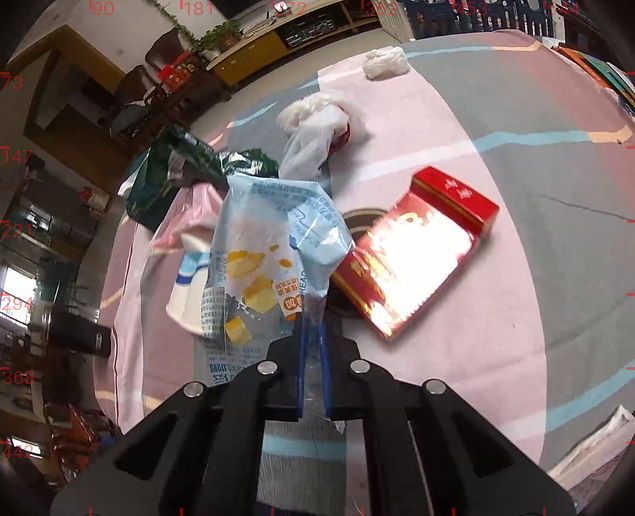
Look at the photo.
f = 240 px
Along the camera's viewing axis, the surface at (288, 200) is 11 centimeters out.
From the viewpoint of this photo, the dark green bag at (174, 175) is 18 centimeters away.
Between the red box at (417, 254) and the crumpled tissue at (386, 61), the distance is 25 centimeters.
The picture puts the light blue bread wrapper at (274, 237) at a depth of 11 centimeters.
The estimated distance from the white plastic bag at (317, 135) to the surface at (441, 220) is 10 centimeters.
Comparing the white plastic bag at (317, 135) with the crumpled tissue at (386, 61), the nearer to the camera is the white plastic bag.
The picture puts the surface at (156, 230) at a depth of 31 centimeters.
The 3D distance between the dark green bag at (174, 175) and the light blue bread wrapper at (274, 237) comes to 14 centimeters.
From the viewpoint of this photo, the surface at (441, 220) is 13 centimeters away.
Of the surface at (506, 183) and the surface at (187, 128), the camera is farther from the surface at (187, 128).
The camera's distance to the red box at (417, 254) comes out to 13 centimeters.
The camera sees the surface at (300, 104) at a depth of 18 centimeters.
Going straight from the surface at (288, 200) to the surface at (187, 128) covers 251 centimeters.
